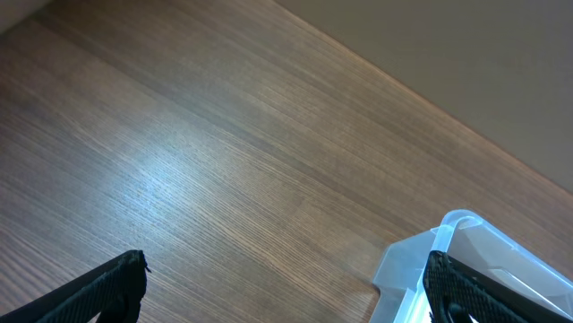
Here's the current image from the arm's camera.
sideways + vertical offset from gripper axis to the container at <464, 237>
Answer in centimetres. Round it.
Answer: 19 centimetres to the right; 13 centimetres down
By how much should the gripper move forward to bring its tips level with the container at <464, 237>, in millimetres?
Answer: 171 millimetres
